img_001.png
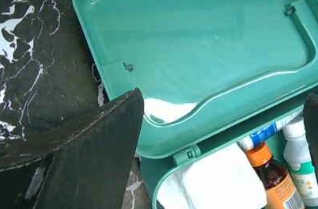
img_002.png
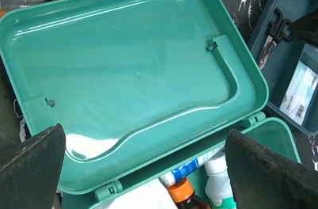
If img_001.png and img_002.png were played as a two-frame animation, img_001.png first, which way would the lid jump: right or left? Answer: Left
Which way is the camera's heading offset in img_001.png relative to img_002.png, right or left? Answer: Left
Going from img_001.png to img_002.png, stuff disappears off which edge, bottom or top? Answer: Bottom
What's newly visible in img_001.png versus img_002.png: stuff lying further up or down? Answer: Down
